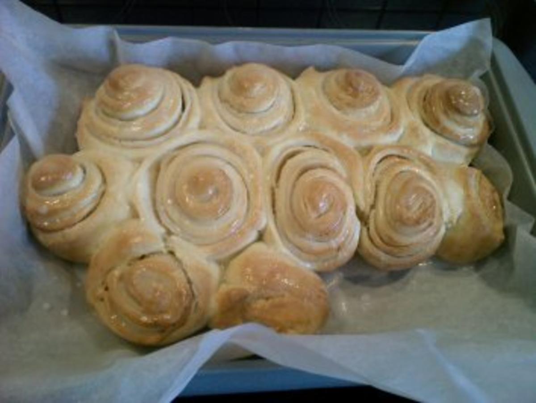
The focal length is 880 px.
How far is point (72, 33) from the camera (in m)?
0.597
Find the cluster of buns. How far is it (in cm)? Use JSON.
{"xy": [260, 192], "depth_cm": 56.6}
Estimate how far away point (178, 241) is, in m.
0.549
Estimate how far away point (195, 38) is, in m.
0.624
